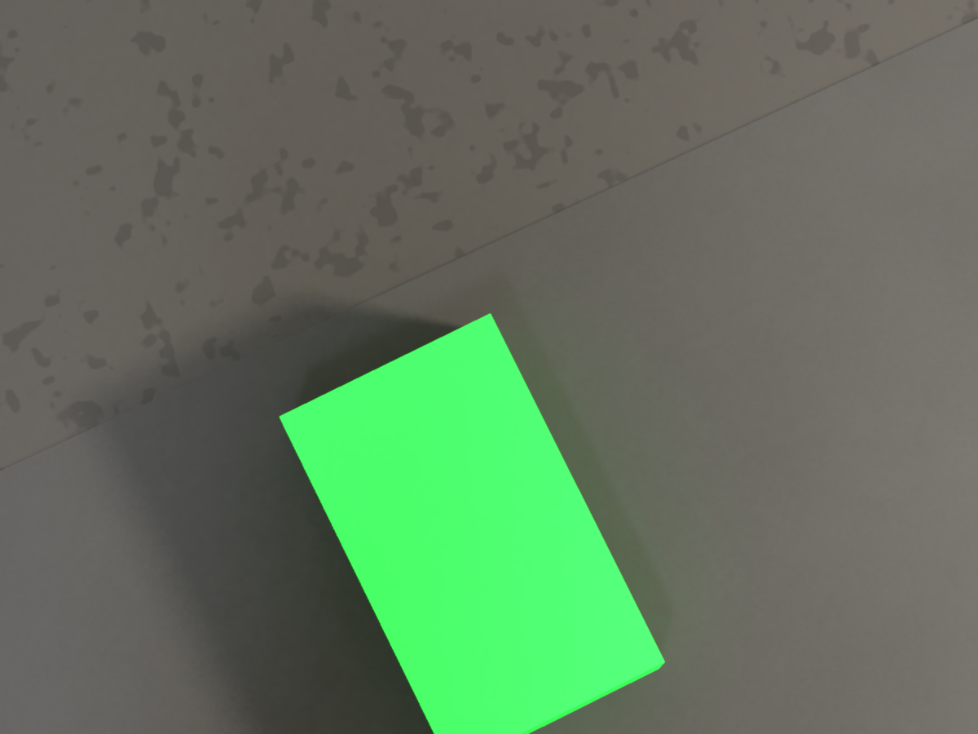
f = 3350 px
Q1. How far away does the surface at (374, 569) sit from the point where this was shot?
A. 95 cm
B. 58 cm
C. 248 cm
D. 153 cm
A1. B

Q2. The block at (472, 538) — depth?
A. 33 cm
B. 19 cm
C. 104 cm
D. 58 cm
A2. D

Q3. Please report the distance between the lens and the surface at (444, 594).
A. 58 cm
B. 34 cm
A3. A

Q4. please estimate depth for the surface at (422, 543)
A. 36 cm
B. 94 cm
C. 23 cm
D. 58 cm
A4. D

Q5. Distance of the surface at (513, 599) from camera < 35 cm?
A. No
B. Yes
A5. A

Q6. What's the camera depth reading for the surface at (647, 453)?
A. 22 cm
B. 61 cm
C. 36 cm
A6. B

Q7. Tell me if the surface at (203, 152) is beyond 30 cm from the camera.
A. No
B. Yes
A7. B

